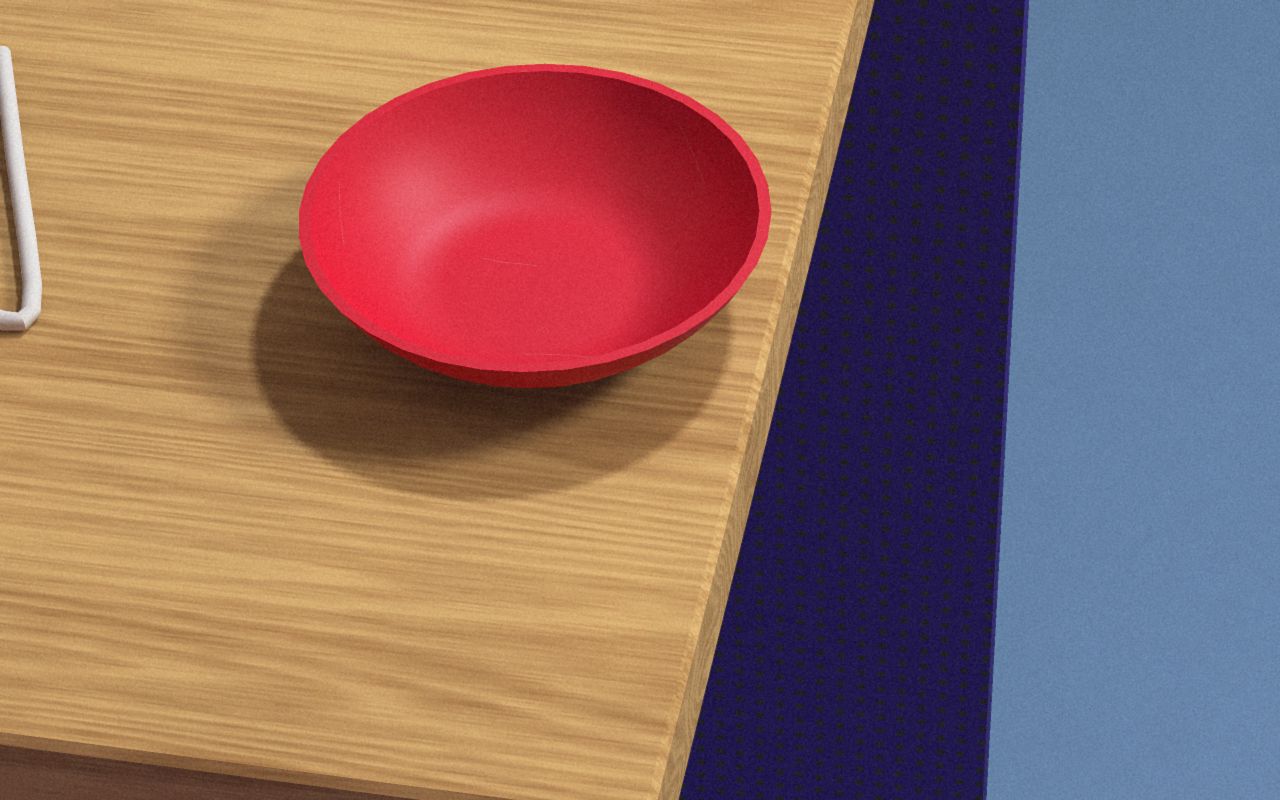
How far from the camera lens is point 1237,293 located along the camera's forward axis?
89.26 inches

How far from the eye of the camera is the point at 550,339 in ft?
3.316

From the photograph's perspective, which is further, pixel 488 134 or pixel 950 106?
pixel 950 106

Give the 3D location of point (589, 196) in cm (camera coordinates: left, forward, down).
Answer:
(1.3, 104.8, -5.2)

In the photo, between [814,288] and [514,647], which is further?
[814,288]

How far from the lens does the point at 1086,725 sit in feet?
6.673

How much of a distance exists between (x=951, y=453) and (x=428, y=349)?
83.1 centimetres

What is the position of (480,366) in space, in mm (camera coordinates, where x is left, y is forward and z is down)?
(38, 968, -8)

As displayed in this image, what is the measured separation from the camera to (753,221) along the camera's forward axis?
1.008 metres

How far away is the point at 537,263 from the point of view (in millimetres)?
1032

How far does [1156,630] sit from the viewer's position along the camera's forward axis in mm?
2081

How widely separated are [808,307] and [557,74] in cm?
69.8

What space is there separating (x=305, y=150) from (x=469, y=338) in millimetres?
92

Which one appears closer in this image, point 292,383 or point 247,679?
point 247,679

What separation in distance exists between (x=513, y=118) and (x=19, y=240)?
0.428ft

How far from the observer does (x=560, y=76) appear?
3.443 feet

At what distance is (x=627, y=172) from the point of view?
1047 mm
